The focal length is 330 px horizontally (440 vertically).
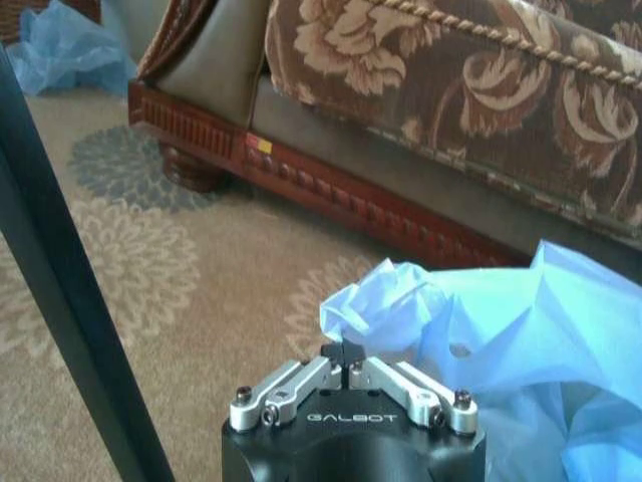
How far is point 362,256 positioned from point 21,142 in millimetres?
708

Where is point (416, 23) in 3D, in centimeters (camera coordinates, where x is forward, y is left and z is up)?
(52.1, -14.5, 26.5)

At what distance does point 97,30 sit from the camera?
0.92m

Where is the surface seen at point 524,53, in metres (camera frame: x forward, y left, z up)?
(0.517, -0.315, 0.228)

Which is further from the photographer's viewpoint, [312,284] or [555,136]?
[312,284]

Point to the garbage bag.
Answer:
(501, 342)

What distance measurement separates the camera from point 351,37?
53.3 centimetres

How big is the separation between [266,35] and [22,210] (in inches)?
20.70

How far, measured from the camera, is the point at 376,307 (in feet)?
0.69

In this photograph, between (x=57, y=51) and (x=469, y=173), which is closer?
(x=469, y=173)

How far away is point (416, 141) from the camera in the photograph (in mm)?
571

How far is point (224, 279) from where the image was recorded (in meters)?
0.62

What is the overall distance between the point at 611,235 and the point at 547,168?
0.17m

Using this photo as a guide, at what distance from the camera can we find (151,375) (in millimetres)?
454

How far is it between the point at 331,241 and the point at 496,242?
36.5cm

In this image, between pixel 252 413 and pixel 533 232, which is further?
pixel 533 232

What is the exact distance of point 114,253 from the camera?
579 millimetres

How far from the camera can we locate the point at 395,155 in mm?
661
